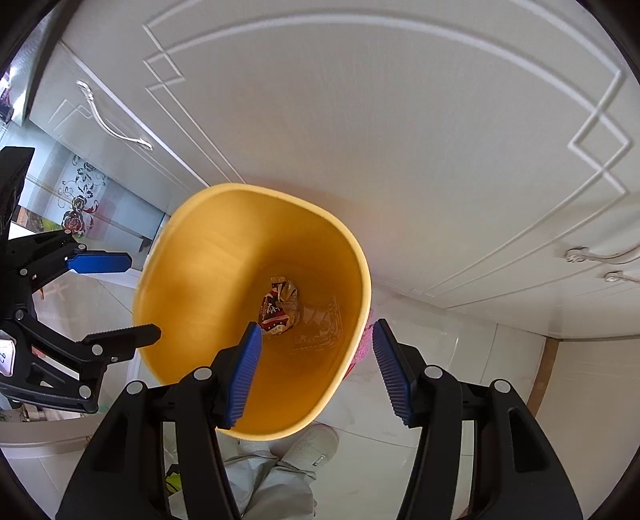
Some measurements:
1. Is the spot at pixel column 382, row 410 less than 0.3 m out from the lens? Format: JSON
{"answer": false}
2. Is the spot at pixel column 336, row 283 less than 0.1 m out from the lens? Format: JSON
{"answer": false}
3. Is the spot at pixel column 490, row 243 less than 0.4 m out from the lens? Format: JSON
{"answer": true}
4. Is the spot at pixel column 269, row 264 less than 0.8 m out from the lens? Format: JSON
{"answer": true}
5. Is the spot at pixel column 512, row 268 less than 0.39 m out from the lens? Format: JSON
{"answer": true}
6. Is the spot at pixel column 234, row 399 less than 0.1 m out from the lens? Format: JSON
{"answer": true}
